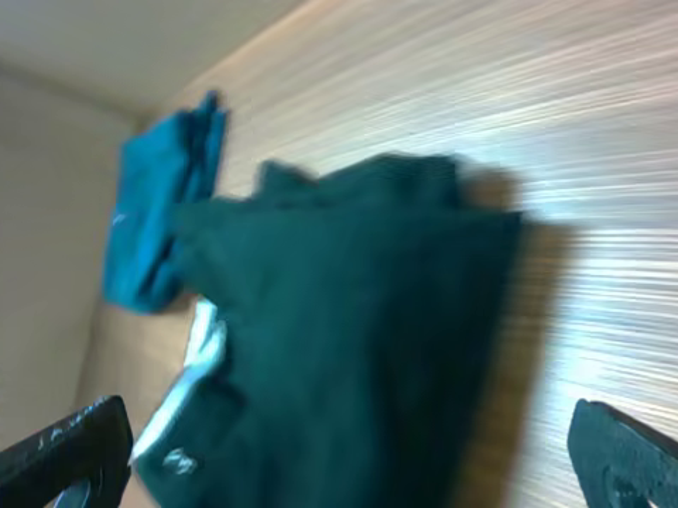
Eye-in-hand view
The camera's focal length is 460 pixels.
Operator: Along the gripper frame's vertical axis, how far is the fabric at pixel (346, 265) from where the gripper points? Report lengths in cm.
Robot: 2.1 centimetres down
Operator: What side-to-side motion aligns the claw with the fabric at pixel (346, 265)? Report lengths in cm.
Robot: 0.7 centimetres to the left
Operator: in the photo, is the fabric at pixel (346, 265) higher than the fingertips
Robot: yes
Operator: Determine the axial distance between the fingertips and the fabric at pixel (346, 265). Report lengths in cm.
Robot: 11.5 centimetres
